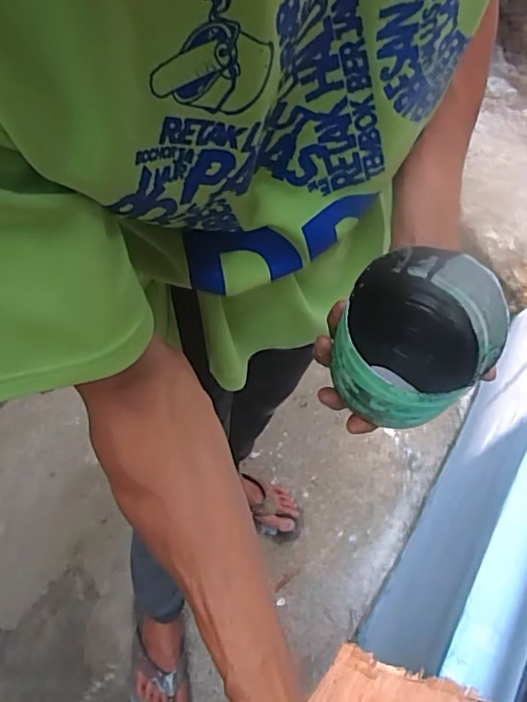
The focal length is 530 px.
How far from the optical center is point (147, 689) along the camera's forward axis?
39.88 inches

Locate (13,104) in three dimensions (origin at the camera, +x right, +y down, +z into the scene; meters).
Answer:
(-0.087, -0.086, 0.186)

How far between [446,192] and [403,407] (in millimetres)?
206

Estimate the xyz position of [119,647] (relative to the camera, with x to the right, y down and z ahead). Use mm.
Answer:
(-290, 597, 1071)

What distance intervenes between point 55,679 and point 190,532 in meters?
0.936

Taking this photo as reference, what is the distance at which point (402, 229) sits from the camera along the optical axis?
0.455 meters

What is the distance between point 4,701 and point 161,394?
1.012 metres

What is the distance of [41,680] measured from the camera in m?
1.039

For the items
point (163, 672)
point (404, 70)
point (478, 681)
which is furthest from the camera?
point (163, 672)

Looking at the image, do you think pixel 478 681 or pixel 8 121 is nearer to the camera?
pixel 8 121

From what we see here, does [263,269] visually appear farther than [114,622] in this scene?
No

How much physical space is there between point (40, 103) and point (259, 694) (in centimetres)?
35.1

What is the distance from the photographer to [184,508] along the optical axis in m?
0.351

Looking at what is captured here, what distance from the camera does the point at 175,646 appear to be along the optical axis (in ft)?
3.364

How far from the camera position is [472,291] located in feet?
1.195

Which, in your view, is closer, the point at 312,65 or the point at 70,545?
the point at 312,65

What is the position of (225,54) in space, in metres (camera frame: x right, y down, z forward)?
(-0.017, -0.128, 0.230)

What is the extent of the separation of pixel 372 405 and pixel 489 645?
1.229ft

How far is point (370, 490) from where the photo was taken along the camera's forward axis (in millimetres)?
1292

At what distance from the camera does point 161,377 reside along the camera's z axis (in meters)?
0.364

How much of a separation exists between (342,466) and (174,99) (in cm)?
117.6

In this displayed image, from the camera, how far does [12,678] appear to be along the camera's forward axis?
1037mm

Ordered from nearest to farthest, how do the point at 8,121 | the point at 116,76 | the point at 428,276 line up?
1. the point at 8,121
2. the point at 116,76
3. the point at 428,276
